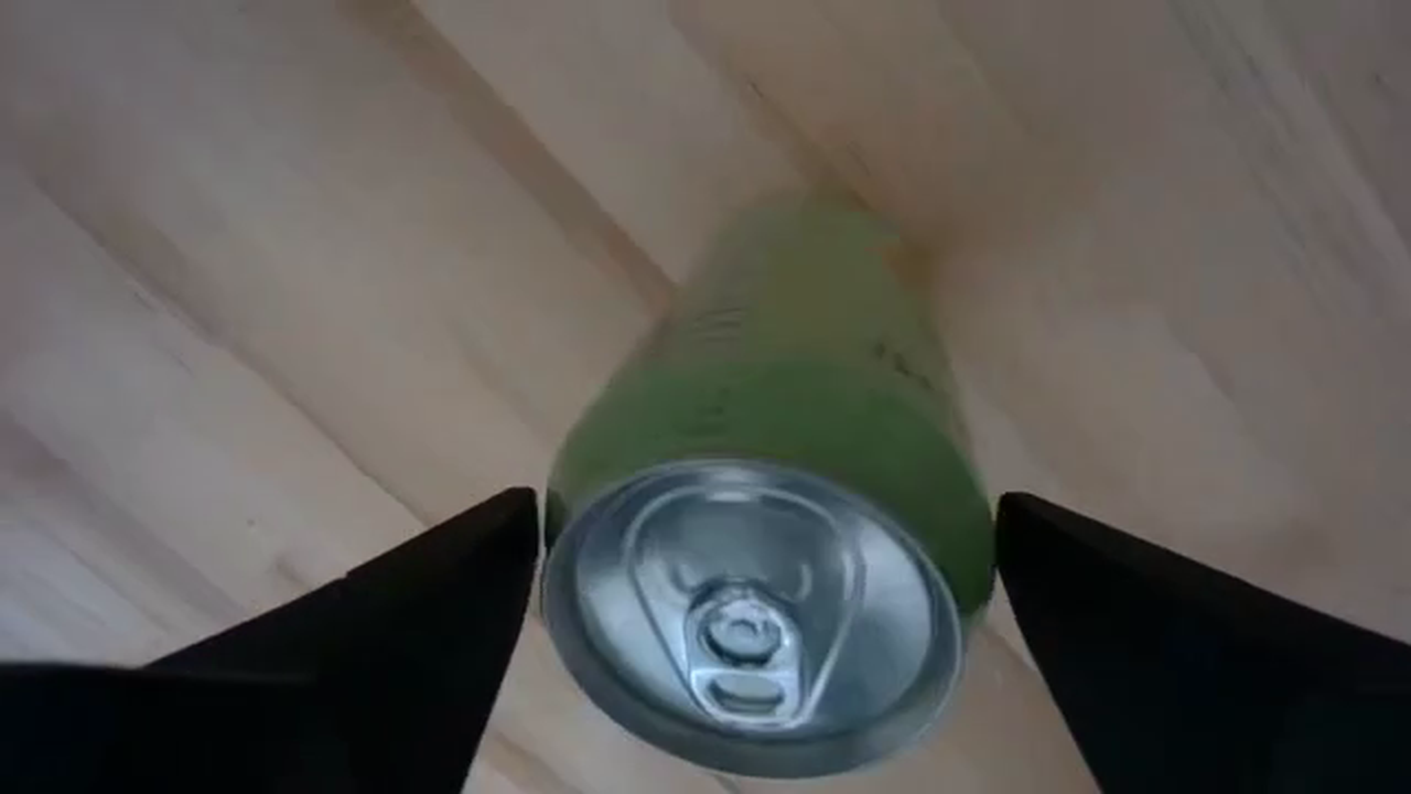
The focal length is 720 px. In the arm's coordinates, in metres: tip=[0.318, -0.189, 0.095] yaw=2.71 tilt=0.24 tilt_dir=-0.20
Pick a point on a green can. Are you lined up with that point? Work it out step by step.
Green can: pixel (761, 563)
Spot straight below the gripper: (776, 527)
Offset right in the image ≈ 0.002 m
Offset up in the image ≈ 0.006 m, after correcting for the viewing angle (in raw pixels, the point is below the landing spot)
Image right, in the arm's axes = (cos(yaw), sin(yaw)) = (cos(2.71), sin(2.71)) = (-0.908, 0.418)
Image up, in the arm's axes = (-sin(yaw), cos(yaw)) = (-0.418, -0.908)
Move = offset right · image right + offset up · image up = 0.002 · (-0.908, 0.418) + 0.006 · (-0.418, -0.908) = (-0.004, -0.005) m
New position = tip + move = (0.318, -0.189) + (-0.004, -0.005) = (0.314, -0.194) m
Length of the move = √((-0.004)² + (-0.005)²) = 0.006 m
Lined up (within 0.02 m)? 0.006 < 0.02, so yes
